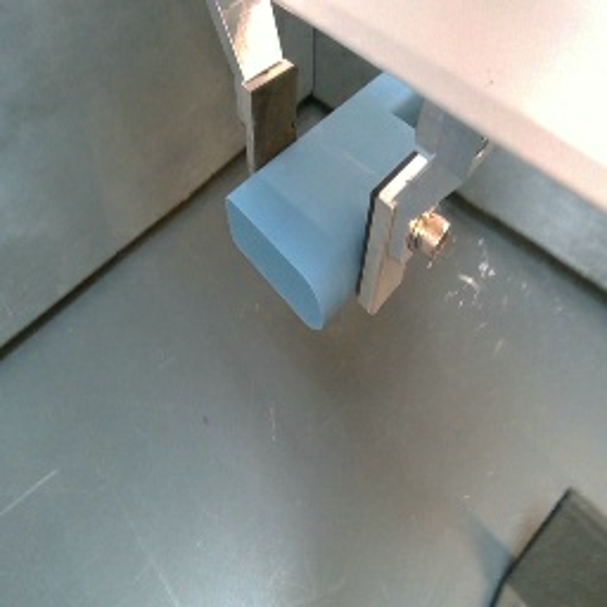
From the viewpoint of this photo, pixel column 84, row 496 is 18.1 centimeters away.
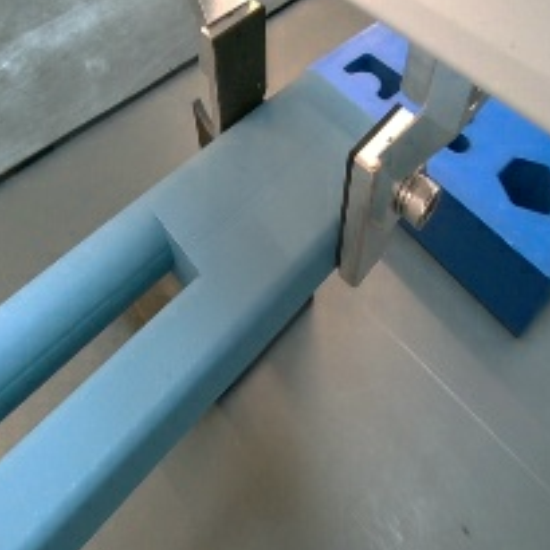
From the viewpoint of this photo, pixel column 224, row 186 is 13.1 centimeters away.
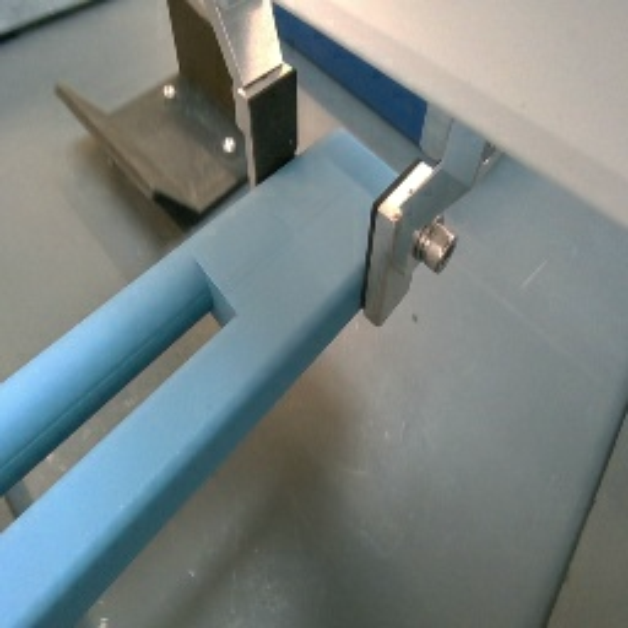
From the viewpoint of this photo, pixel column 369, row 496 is 18.5 centimeters away.
